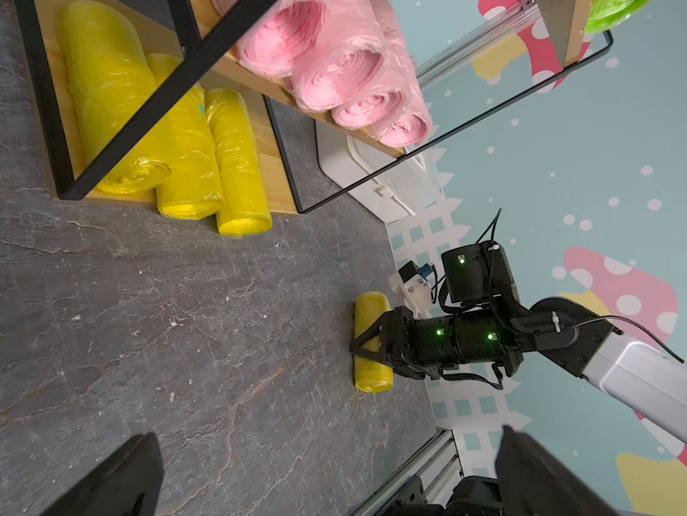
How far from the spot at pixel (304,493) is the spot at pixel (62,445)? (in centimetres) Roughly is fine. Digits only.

23

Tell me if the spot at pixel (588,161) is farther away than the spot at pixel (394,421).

Yes

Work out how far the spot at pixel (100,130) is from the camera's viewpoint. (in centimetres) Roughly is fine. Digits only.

24

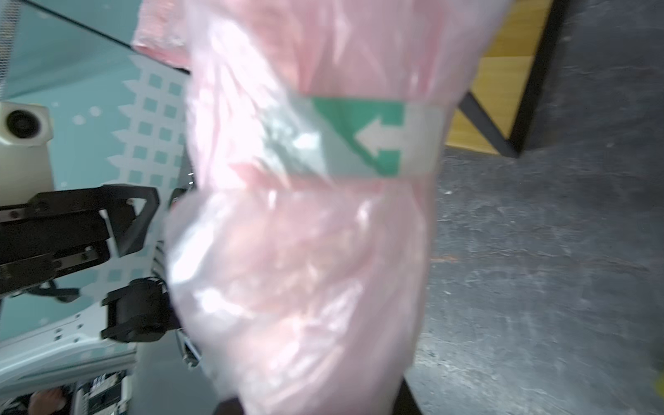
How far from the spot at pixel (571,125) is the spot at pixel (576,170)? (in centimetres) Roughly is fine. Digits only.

3

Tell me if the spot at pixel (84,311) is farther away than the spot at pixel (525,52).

Yes

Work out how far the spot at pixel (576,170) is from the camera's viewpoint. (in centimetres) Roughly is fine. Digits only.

22

